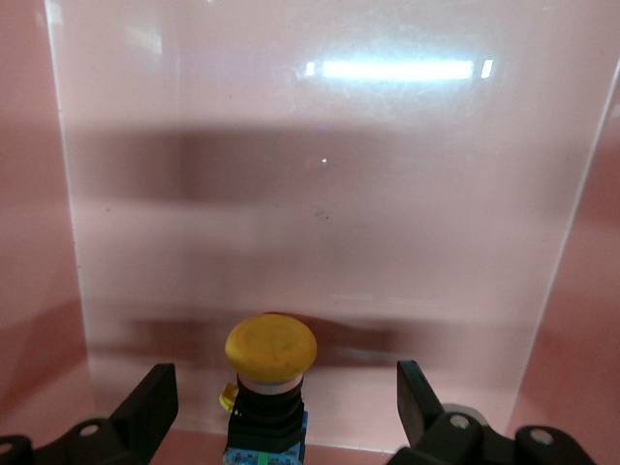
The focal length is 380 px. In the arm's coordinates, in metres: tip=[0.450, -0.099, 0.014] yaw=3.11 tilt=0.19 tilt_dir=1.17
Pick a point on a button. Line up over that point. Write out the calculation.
Button: pixel (269, 384)
Where the gripper would land: (287, 370)
Gap right in the picture ≈ -0.006 m
Gap up in the picture ≈ 0.002 m
Picture right, in the arm's axes = (cos(yaw), sin(yaw)) = (cos(3.11), sin(3.11)) = (-1.000, 0.032)
Picture up, in the arm's axes = (-sin(yaw), cos(yaw)) = (-0.032, -1.000)
Move = gap right × picture right + gap up × picture up = -0.006 × (-1.000, 0.032) + 0.002 × (-0.032, -1.000) = (0.006, -0.002) m
Goal = tip + move = (0.450, -0.099) + (0.006, -0.002) = (0.456, -0.101) m
Distance to move = √(0.006² + (-0.002)²) = 0.006 m
Lined up already (within 0.02 m)? 0.006 < 0.02, so yes
